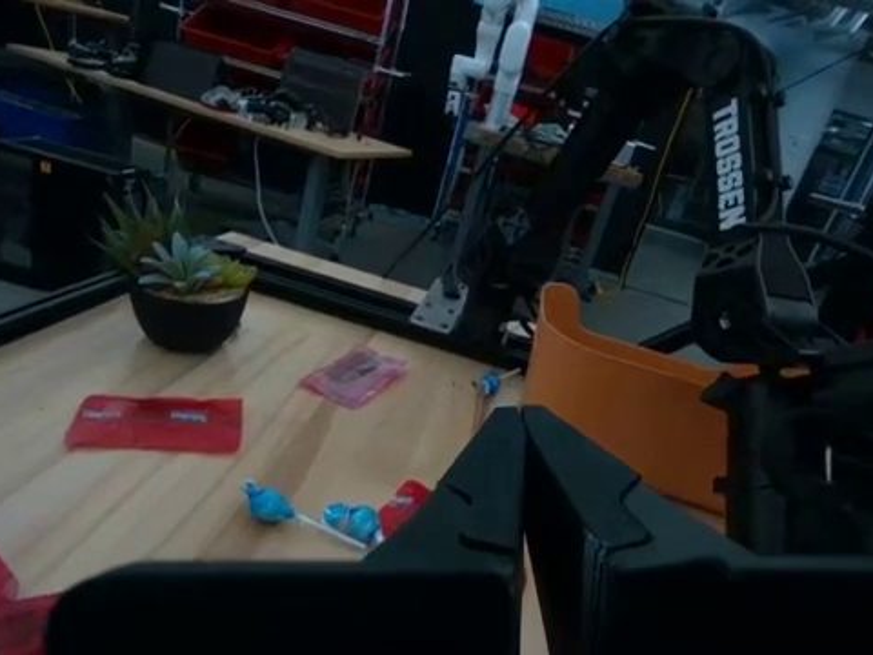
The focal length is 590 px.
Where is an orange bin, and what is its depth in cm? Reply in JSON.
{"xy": [613, 388], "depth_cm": 47.4}
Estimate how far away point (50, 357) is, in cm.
47.5
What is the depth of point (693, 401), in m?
0.467
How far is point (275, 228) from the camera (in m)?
3.104
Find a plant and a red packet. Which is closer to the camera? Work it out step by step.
Plant: at (182, 270), depth: about 48.7 cm
Red packet: at (140, 424), depth: about 42.5 cm
Comparison: 42.5 < 48.7
Closer to the camera: red packet
